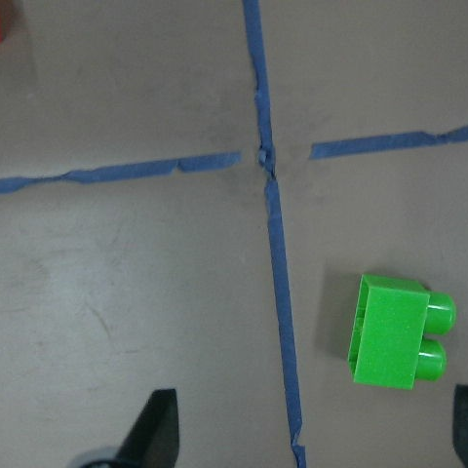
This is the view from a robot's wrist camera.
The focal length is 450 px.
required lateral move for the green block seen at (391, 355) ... Right.
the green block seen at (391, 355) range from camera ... 0.281 meters.
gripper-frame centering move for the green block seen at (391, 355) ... Right by 0.057 meters; down by 0.031 meters.
